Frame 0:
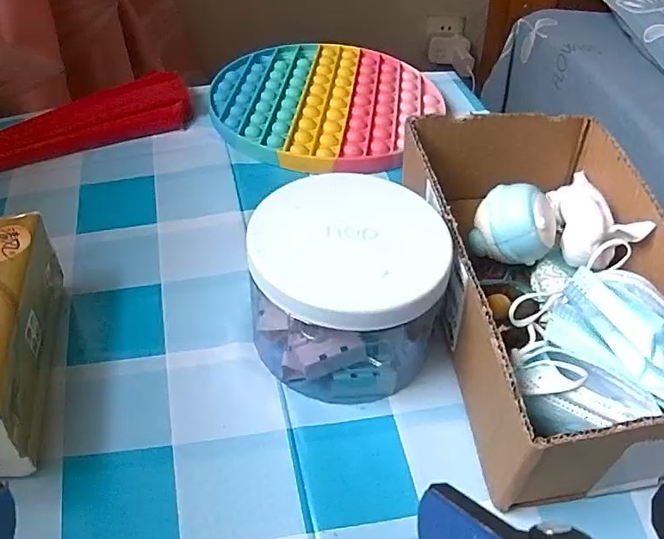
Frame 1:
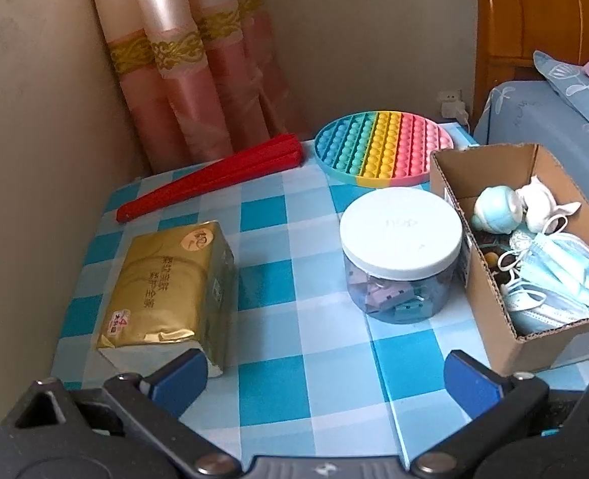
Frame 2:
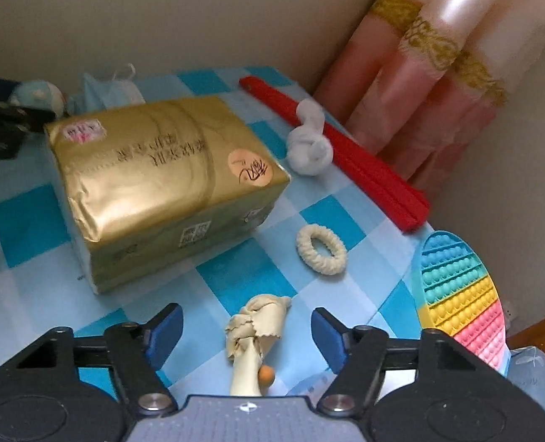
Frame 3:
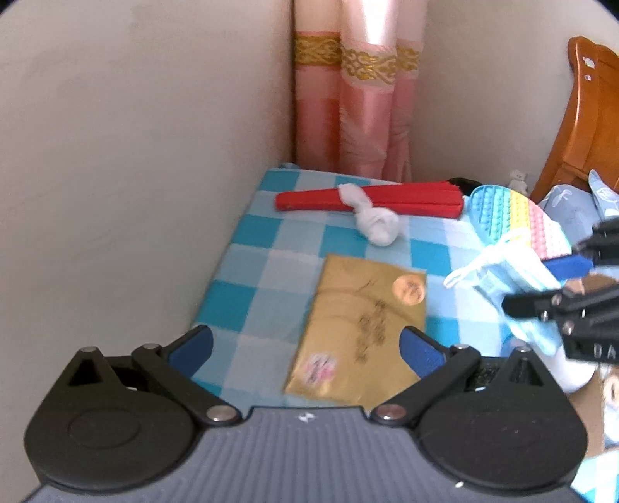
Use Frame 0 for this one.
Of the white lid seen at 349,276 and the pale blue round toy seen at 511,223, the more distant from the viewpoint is the pale blue round toy.
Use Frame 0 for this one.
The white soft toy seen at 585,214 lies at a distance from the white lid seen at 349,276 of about 16.1 centimetres.
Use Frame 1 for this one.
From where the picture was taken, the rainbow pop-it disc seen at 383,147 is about 49.5 centimetres away.
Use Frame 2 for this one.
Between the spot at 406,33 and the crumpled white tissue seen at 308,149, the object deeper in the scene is the spot at 406,33.
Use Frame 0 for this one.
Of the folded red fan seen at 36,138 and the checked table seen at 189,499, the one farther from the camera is the folded red fan.
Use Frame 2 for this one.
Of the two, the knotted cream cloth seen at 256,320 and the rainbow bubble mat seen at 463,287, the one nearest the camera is the knotted cream cloth.
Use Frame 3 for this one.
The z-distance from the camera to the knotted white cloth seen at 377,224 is 33.5 centimetres.
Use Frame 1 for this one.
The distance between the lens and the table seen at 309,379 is 28.2 centimetres.
